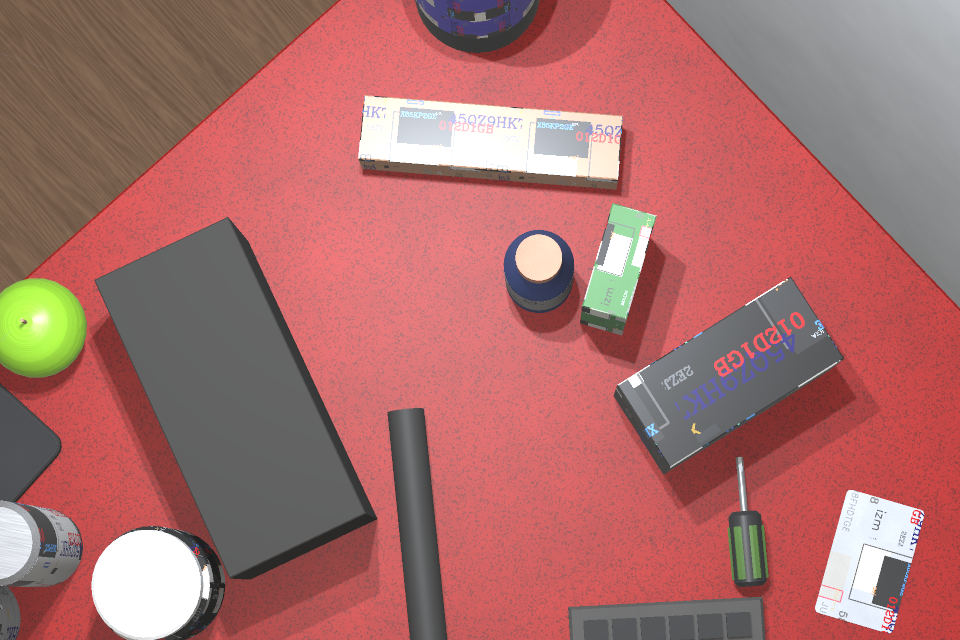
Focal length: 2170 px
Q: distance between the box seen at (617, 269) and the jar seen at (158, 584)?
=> 1.2 ft
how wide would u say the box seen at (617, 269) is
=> 0.1 ft
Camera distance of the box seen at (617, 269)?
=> 4.6 ft
